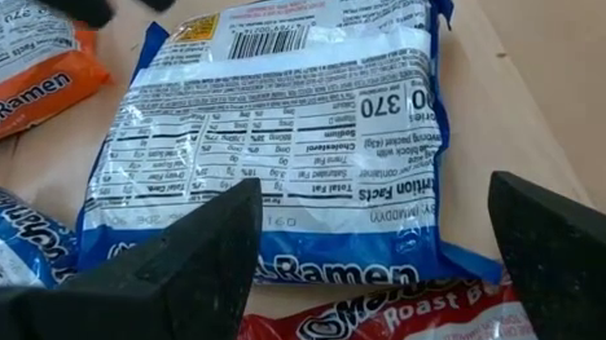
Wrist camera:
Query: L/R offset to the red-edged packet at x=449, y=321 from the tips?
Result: right by 20 mm
